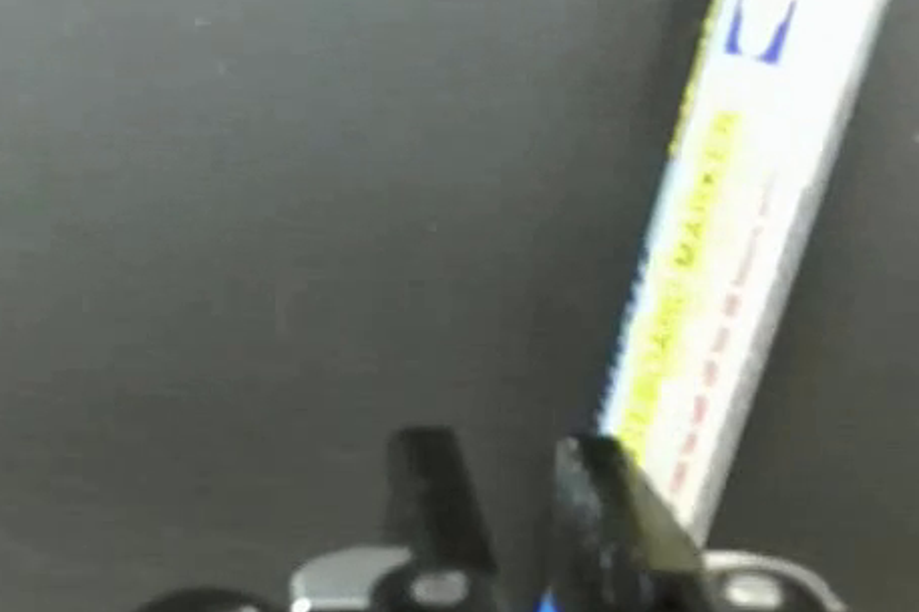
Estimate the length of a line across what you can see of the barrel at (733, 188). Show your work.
Actual size ≈ 1.9 cm
Edges: (663, 168), (817, 212)
Size in pixels = √((817 − 663)² + (212 − 168)²) = 160 px
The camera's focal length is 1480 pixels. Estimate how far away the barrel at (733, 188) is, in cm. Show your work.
Distance = focal length × actual size / size in pixels = 1480 × 1.9 / 160 = 17.6 cm
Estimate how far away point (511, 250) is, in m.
0.20
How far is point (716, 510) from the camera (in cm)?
20.8
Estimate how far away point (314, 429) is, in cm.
21.0
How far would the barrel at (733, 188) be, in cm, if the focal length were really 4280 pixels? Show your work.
Distance = focal length × actual size / size in pixels = 4280 × 1.9 / 160 = 50.8 cm
